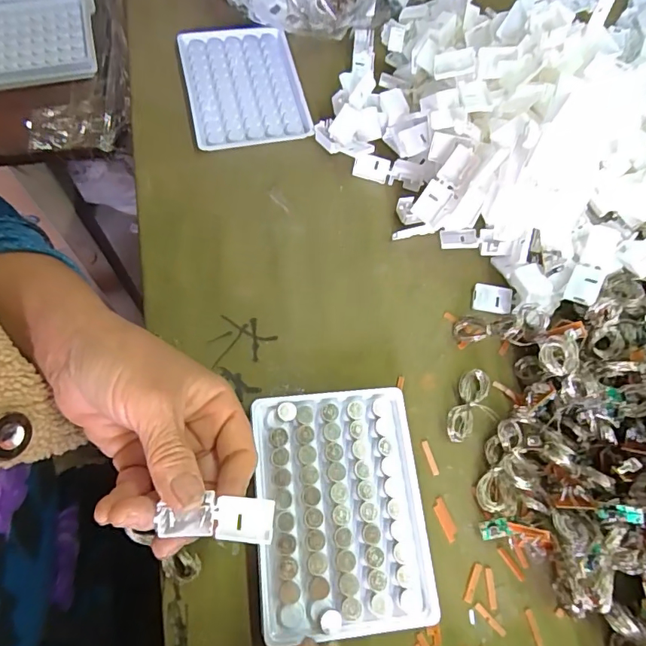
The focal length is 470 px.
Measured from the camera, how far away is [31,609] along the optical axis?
26.8 cm

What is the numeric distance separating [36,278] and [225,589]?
0.685ft

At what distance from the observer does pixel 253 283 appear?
1.108 ft

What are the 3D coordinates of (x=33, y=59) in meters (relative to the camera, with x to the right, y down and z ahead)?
(-0.265, -0.241, 0.433)

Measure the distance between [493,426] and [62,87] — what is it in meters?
0.475

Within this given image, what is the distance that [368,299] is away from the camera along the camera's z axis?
1.113 ft

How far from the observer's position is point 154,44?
42.2 cm

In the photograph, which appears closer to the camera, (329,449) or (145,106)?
(329,449)

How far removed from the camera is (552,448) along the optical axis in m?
0.280

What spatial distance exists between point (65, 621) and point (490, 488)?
0.290 meters

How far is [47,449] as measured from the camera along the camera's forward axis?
0.266 m

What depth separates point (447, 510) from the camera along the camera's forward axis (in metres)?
0.291

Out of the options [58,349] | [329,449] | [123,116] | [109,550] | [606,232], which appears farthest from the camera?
[123,116]

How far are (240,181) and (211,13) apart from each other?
18.1 centimetres

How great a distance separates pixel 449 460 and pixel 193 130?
31.5cm

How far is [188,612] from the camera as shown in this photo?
0.852 feet

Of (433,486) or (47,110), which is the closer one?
(433,486)

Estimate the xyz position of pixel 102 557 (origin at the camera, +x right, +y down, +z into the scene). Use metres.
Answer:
(-0.165, 0.176, 0.354)

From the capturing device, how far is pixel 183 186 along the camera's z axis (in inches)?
14.65

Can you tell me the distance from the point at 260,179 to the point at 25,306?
189mm

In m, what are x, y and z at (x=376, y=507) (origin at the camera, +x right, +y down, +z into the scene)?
(0.031, 0.106, 0.271)

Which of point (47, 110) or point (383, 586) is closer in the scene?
point (383, 586)

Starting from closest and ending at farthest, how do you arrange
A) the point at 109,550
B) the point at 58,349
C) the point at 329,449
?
the point at 58,349, the point at 329,449, the point at 109,550
